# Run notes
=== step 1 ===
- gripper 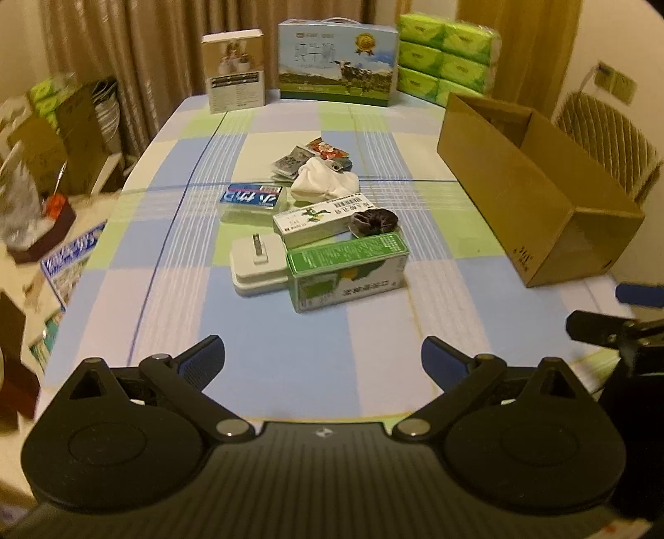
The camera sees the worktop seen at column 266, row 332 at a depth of 30 centimeters.
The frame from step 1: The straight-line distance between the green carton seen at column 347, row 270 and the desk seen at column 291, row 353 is 10 centimeters.
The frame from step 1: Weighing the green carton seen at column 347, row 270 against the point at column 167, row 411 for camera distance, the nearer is the point at column 167, row 411.
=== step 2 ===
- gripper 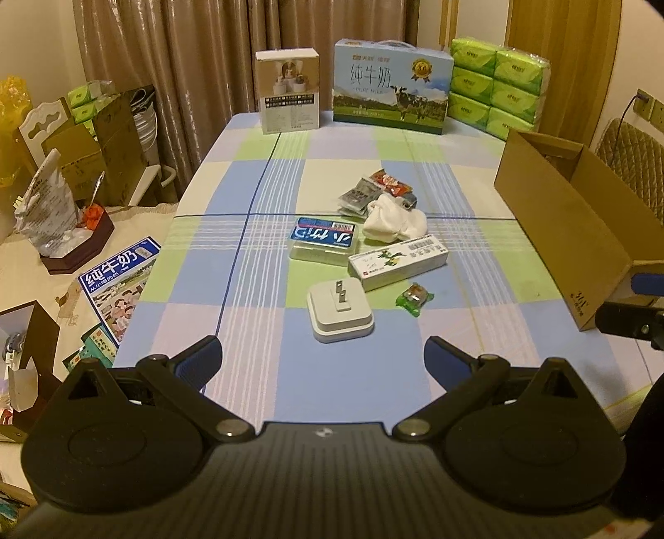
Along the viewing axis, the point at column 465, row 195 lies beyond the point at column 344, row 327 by 20 centimeters.
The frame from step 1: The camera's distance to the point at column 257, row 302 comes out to 32 centimeters.
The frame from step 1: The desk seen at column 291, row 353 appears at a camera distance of 28 centimeters.
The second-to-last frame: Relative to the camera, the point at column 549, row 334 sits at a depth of 30 centimeters.
